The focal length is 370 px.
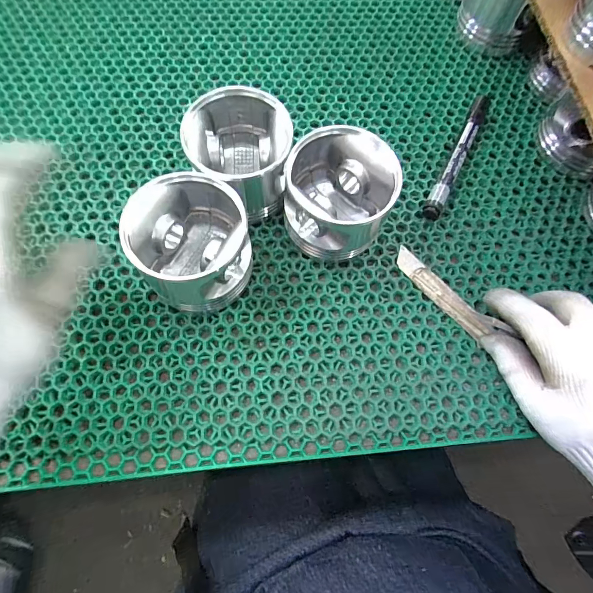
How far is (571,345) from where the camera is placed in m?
0.237

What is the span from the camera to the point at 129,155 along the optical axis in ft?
1.090

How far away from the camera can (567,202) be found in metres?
0.334

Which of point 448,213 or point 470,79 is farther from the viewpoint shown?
point 470,79

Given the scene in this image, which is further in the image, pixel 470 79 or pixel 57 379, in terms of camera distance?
pixel 470 79

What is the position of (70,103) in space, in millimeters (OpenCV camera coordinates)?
(-215, -184, 349)

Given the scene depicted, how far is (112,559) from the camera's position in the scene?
0.831m

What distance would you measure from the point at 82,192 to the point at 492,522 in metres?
0.520

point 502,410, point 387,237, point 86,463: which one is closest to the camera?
point 86,463

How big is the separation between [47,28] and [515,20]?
1.539ft

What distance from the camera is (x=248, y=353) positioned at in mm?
280

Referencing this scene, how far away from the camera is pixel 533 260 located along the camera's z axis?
316 millimetres

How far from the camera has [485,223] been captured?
32.5cm

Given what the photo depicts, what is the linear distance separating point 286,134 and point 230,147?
0.073 metres

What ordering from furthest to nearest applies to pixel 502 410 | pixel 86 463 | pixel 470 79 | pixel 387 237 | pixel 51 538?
pixel 51 538, pixel 470 79, pixel 387 237, pixel 502 410, pixel 86 463

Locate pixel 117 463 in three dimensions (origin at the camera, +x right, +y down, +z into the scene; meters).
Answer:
(-0.123, 0.115, 0.252)

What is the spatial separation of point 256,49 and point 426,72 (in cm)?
17.7

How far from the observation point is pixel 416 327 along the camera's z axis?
0.292 meters

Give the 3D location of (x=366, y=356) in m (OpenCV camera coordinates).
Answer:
(0.054, 0.047, 0.284)

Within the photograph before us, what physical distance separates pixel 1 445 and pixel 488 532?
432mm

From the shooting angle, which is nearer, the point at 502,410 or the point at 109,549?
the point at 502,410

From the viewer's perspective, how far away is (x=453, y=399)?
275mm

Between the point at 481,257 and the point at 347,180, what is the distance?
0.436 feet
